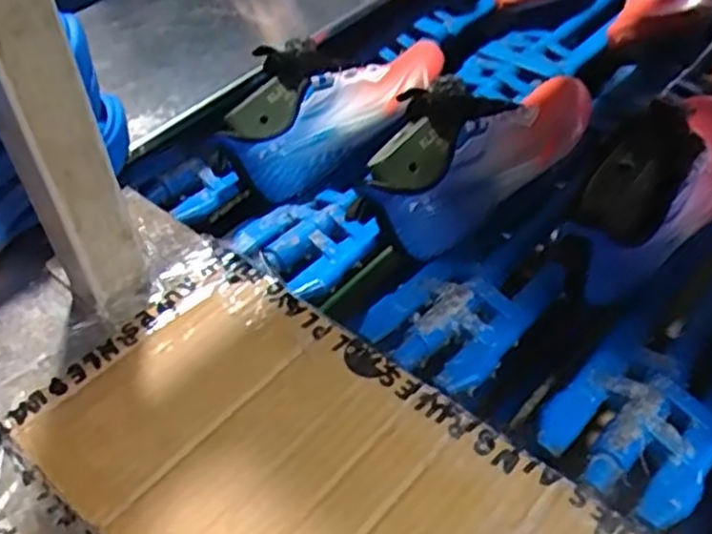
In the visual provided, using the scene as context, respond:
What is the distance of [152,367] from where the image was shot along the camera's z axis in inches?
16.95

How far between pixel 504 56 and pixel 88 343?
1.669 feet

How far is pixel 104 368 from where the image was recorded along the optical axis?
434 mm

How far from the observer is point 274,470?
15.16 inches

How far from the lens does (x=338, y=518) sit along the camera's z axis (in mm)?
369

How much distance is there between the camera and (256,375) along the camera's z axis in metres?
0.428

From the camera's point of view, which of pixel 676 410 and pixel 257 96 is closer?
pixel 676 410

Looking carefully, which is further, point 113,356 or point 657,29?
point 657,29

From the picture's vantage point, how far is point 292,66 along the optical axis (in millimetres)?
612

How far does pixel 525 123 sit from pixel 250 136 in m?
0.225

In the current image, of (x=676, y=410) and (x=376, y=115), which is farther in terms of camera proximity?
(x=376, y=115)

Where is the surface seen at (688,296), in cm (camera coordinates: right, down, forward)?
(23.3, 2.0, 50.8)

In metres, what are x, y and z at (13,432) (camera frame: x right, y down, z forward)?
(-0.197, 0.095, 0.407)

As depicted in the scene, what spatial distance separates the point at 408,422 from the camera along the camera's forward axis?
0.405m

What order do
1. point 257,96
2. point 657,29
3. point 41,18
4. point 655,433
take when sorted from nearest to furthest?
point 41,18
point 655,433
point 257,96
point 657,29

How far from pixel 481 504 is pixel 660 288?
232 mm

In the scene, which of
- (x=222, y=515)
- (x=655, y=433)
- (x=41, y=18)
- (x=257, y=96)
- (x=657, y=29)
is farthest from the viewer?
(x=657, y=29)

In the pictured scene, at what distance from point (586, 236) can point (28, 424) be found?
1.182 feet

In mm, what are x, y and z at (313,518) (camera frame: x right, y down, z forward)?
(-22, 130, 369)

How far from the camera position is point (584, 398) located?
455 mm

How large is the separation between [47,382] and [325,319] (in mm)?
176

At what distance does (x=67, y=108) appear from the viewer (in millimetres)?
375

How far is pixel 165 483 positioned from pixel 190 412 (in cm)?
4.4
